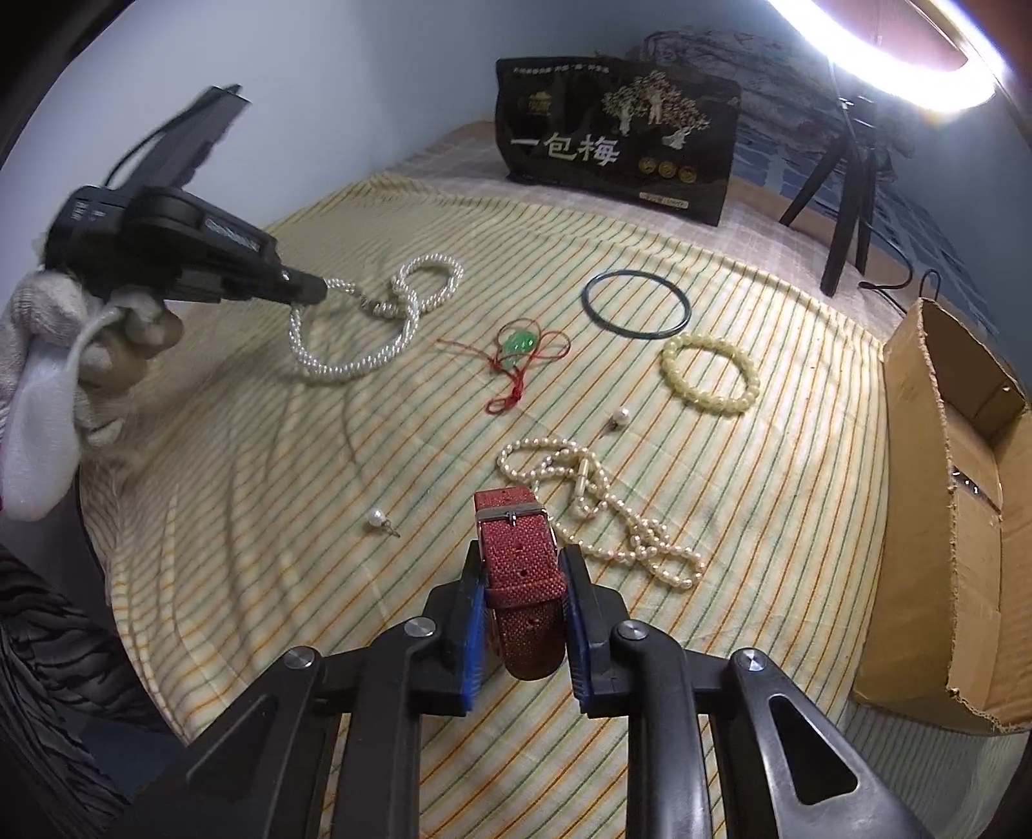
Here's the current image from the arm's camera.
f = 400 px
check: width of the red watch strap < 1 centimetre? (yes/no)
=> no
What's the depth to the red watch strap?
=> Approximately 9.8 centimetres.
